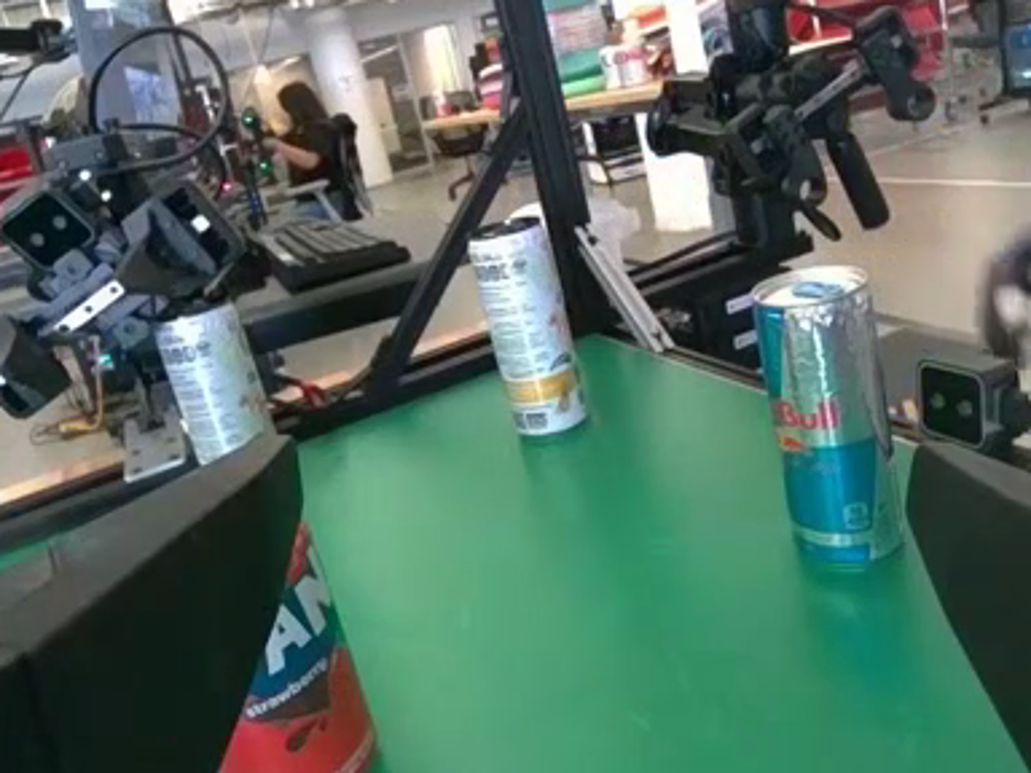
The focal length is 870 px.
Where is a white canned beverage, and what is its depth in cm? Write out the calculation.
Pixel: (202, 339)
Opposite edges: (175, 395), (257, 368)
Size in the image = √((257 − 175)² + (395 − 368)²) = 86 px
Physical size ≈ 4.8 cm
Distance from the camera = focal length × physical size / size in the image = 870 × 4.8 / 86 = 48.6 cm
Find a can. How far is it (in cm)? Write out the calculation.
Pixel: (809, 301)
Opposite edges: (807, 268), (850, 566)
Size in the image = √((850 − 807)² + (566 − 268)²) = 301 px
Physical size ≈ 13.9 cm
Distance from the camera = focal length × physical size / size in the image = 870 × 13.9 / 301 = 40.2 cm
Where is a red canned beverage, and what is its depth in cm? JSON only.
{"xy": [302, 747], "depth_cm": 32.9}
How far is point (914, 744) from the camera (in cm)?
29.9
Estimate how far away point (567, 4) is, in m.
4.01
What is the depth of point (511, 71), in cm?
77.1
